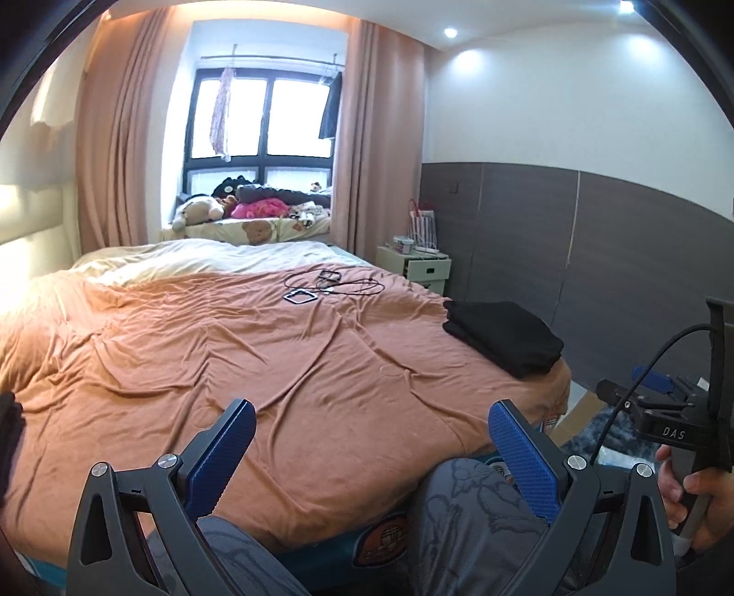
distance from camera to the spot at (x=538, y=105): 108 cm
distance from camera to the spot at (x=305, y=411): 44 cm
distance from camera to the spot at (x=206, y=206): 148 cm
distance from camera to the spot at (x=333, y=91): 182 cm
distance from camera to the spot at (x=547, y=262): 133 cm
distance from camera to the spot at (x=473, y=388): 53 cm
